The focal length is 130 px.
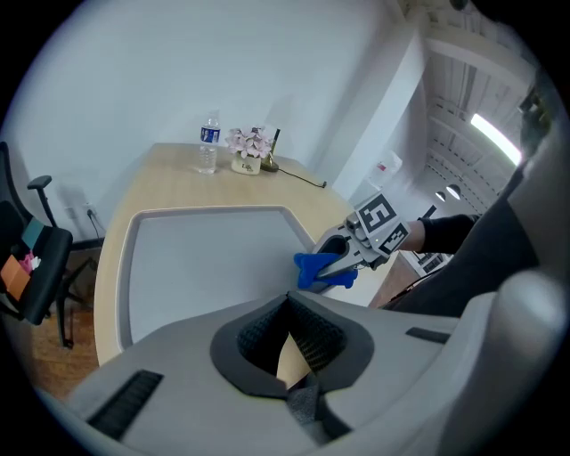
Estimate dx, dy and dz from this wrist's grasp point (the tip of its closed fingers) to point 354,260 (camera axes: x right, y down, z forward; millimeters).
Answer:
(112, 8, 111)

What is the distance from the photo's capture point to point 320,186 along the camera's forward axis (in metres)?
0.785

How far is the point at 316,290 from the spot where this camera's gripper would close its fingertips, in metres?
0.176

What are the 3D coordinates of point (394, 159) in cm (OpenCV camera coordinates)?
(128.6, -79.9, 127.6)

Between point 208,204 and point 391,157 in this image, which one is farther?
point 391,157

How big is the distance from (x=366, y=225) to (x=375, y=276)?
0.284 metres

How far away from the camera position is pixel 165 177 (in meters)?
0.331

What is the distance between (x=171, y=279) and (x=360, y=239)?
1.046ft

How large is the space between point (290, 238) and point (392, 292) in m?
2.076

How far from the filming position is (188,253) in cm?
20.5

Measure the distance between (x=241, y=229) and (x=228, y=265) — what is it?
0.097 meters

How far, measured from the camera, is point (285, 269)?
0.267 meters

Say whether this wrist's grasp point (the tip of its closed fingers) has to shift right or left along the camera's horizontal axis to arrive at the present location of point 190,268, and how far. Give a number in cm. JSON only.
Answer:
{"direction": "left", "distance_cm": 16.9}

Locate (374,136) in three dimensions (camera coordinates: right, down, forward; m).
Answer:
(0.804, -0.828, 0.981)

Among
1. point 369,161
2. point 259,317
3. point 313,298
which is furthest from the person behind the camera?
point 369,161

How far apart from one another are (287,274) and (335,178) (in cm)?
115.7

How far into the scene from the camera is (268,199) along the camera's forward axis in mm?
461

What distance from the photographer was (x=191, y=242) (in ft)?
0.729

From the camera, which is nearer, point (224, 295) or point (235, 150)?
point (224, 295)

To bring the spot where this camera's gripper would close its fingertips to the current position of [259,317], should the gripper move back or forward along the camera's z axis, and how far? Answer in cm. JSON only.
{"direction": "back", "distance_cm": 4.2}

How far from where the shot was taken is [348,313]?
66 mm

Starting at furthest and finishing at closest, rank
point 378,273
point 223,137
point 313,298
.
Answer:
point 223,137 > point 378,273 > point 313,298

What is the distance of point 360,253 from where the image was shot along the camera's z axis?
8.63 inches

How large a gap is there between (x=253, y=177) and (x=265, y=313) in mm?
549

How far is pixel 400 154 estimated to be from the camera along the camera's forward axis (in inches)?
84.97

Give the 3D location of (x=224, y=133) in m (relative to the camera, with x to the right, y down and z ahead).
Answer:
(-0.370, -0.549, 0.659)

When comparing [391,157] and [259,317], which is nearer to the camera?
[259,317]
